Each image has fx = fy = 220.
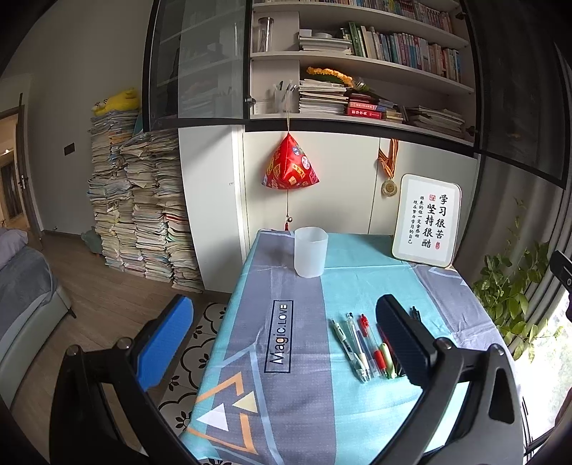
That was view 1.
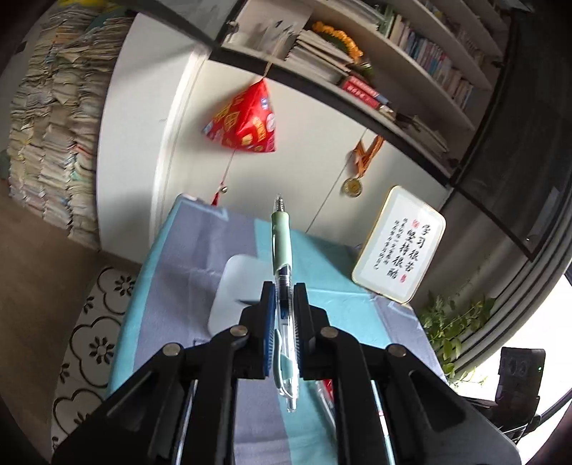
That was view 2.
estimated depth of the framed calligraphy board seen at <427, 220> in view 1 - 51 cm
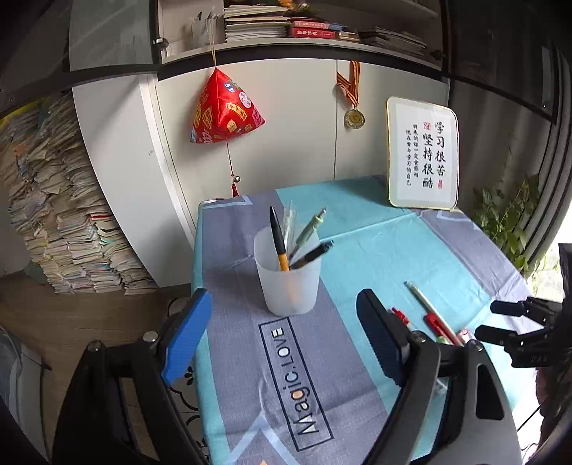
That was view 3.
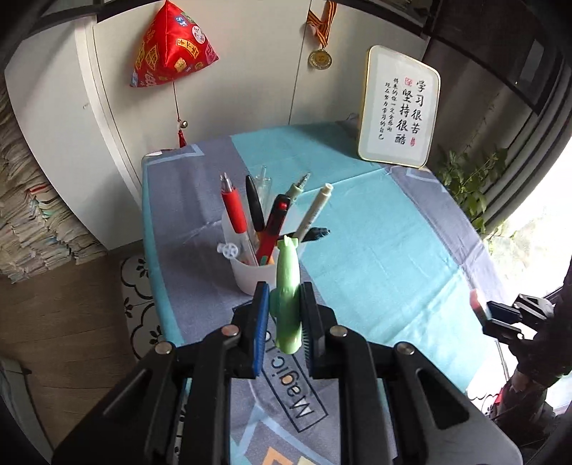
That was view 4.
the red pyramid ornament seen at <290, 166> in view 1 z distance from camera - 67 cm
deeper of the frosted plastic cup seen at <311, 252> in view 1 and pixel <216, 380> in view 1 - the frosted plastic cup seen at <311, 252> in view 1
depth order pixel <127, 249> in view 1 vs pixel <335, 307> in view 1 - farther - pixel <127, 249> in view 1
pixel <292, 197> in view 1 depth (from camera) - 86 cm
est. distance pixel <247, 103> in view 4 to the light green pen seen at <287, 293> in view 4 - 59 cm
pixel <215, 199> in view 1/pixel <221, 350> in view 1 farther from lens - pixel <215, 199> in view 1
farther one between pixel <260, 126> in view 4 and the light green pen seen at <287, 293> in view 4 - pixel <260, 126> in view 4
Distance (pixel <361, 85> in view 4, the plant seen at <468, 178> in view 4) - 48 cm
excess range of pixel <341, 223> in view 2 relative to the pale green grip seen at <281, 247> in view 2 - 66 cm
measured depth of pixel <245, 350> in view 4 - 7 cm
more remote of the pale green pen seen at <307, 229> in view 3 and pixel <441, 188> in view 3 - pixel <441, 188> in view 3
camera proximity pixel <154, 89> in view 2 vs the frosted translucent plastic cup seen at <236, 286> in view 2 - the frosted translucent plastic cup seen at <236, 286> in view 2
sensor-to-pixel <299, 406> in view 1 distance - 23 cm
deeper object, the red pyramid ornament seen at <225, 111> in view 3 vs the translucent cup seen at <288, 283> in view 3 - the red pyramid ornament
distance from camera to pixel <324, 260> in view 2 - 48 cm
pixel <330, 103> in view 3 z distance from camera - 57 cm
